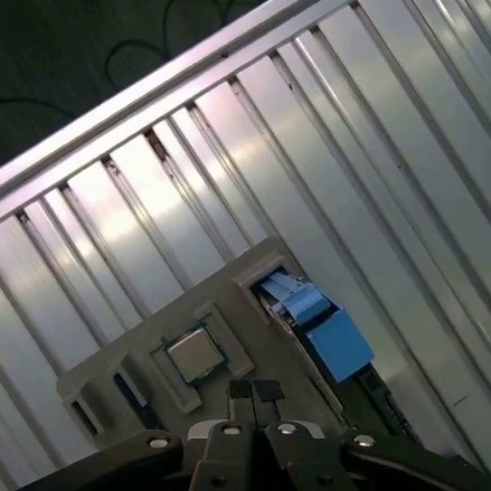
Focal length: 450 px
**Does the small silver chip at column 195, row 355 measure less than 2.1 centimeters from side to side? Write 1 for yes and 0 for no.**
0

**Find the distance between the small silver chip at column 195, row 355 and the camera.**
roughly 33.1 centimeters

